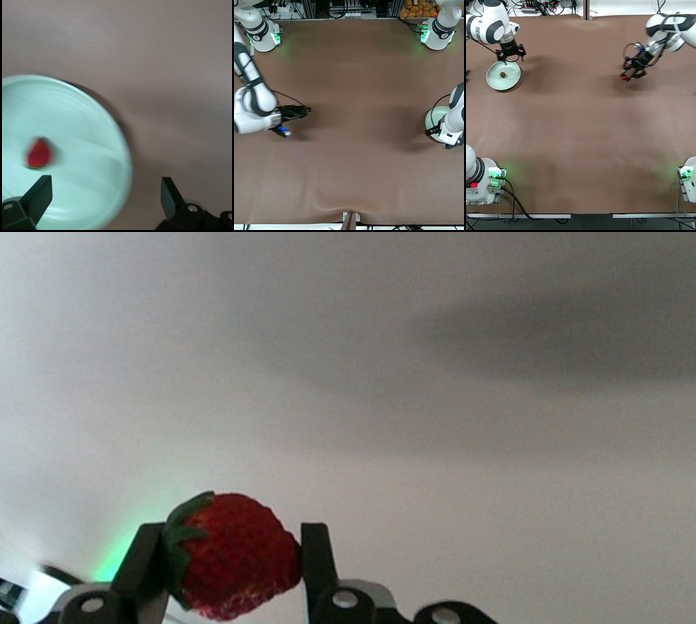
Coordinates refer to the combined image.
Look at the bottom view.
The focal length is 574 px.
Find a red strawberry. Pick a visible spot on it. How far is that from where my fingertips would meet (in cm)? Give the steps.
Where the fingertips would meet: pixel (233, 551), depth ≈ 16.4 cm
Red strawberry: pixel (232, 558), depth ≈ 13.9 cm
Ahead = object depth - fingertip depth = 13.9 - 16.4 = -2.5 cm
Right of the fingertips ≈ 0.1 cm
Down from the fingertips ≈ -0.8 cm
Total distance = sqrt(ahead^2 + right^2 + down^2) = sqrt((-2.5)^2 + 0.1^2 + (-0.8)^2) = 2.6 cm
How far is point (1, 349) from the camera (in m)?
0.35
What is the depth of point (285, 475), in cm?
30.6
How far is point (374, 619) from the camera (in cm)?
11.0
